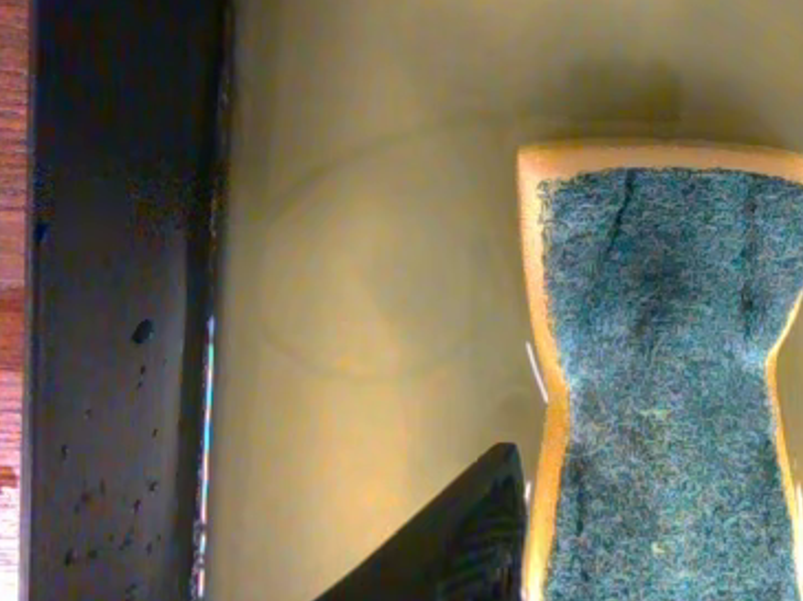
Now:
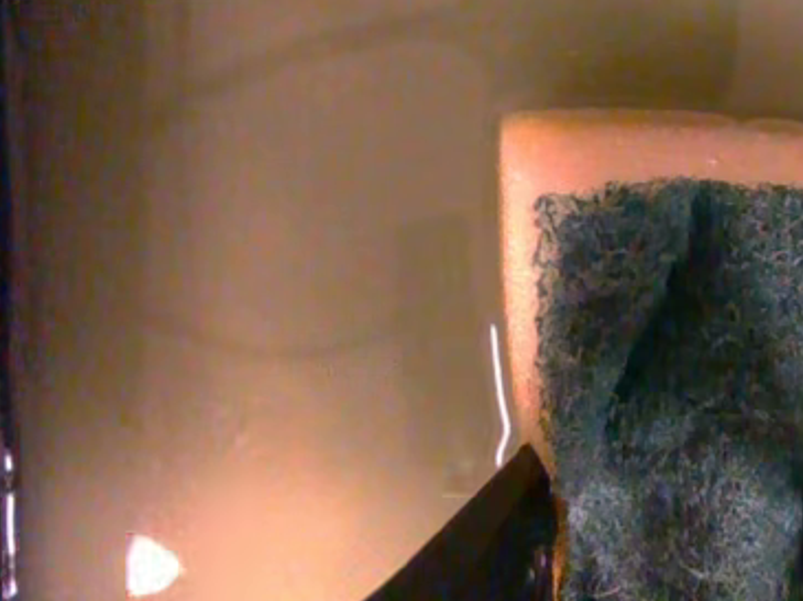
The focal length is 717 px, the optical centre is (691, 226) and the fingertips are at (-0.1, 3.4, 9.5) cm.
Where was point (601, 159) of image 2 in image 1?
[576, 162]
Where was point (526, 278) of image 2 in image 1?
[535, 233]
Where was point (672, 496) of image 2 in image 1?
[629, 367]
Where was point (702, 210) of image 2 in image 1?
[631, 182]
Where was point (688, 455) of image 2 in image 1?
[636, 335]
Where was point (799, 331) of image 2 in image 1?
[695, 250]
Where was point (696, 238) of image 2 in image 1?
[629, 198]
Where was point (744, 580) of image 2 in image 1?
[672, 417]
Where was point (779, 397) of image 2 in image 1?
[687, 291]
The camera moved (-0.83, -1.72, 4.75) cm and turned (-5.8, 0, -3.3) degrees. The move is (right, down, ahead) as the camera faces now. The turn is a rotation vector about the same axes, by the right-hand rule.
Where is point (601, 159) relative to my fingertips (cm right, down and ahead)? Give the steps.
Same point in image 1: (576, 162)
Lens distortion: small
Corrected for the turn = (576, 162) rotated by (5.8, 0, 3.3) degrees = (580, 81)
Disparity in y = 81 − 159 = -78 px
Pixels from centre = 81 − 226 = -145 px
Depth = (focal length × move down − pixels from centre × move ahead) / disparity = (717 × (-1.72) − (-145) × 4.75) / (-78) = (-1233.24 − (-688.75)) / (-78) = -544.49 / (-78) = 7.0 cm
Right of the camera = (x − centre x) × depth / focal length = (601 − 691) × 7.0 / 717 = -0.9 cm
Down from the camera = (y − centre y) × depth / focal length = (159 − 226) × 7.0 / 717 = -0.7 cm
From the fingertips = (right, down, depth) − fingertips = (-0.9, -0.7, 7.0) − (-0.1, 3.4, 9.5) = (-0.8, -4.1, -2.5) cm
Between the fingers? no
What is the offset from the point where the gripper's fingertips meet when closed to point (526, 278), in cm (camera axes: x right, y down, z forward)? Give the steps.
Same point in image 1: (535, 233)
Lens distortion: small
Corrected for the turn = (535, 233) rotated by (5.8, 0, 3.3) degrees = (536, 151)
Disparity in y = 151 − 278 = -127 px
Pixels from centre = 151 − 226 = -75 px
Depth = (focal length × move down − pixels from centre × move ahead) / disparity = (717 × (-1.72) − (-75) × 4.75) / (-127) = (-1233.24 − (-356.25)) / (-127) = -876.99 / (-127) = 6.9 cm
Right of the camera = (x − centre x) × depth / focal length = (526 − 691) × 6.9 / 717 = -1.6 cm
Down from the camera = (y − centre y) × depth / focal length = (278 − 226) × 6.9 / 717 = 0.5 cm
From the fingertips = (right, down, depth) − fingertips = (-1.6, 0.5, 6.9) − (-0.1, 3.4, 9.5) = (-1.5, -2.9, -2.6) cm
Between the fingers? no
